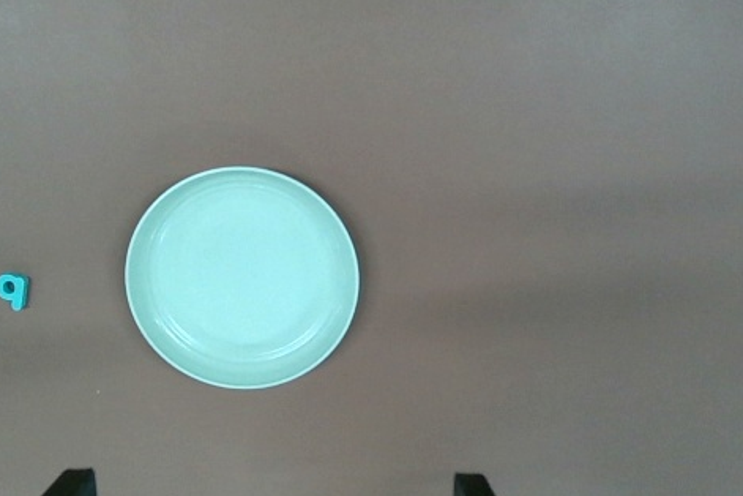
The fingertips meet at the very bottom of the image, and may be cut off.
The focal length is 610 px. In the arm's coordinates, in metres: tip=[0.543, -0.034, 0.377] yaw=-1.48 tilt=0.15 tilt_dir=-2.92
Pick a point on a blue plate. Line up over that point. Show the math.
Blue plate: at (242, 269)
Going straight down, the gripper lands at: (295, 221)
Gap right in the picture ≈ -0.048 m
Gap up in the picture ≈ -0.042 m
Picture right, in the arm's axes = (cos(yaw), sin(yaw)) = (cos(-1.48), sin(-1.48)) = (0.091, -0.996)
Picture up, in the arm's axes = (-sin(yaw), cos(yaw)) = (0.996, 0.091)
Move = gap right × picture right + gap up × picture up = -0.048 × (0.091, -0.996) + (-0.042) × (0.996, 0.091) = (-0.046, 0.044) m
Goal = tip + move = (0.543, -0.034) + (-0.046, 0.044) = (0.497, 0.010) m
Distance to move = √((-0.046)² + 0.044²) = 0.064 m
Lined up already (within 0.02 m)? 0.064 ≥ 0.02, so no
